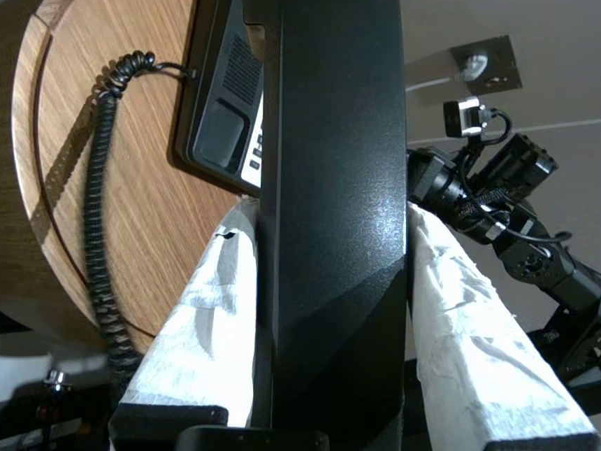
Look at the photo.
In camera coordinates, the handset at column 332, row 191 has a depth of 98 millimeters.
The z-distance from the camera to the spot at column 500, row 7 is 640 millimeters.
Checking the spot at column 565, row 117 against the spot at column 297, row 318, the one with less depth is the spot at column 297, row 318.
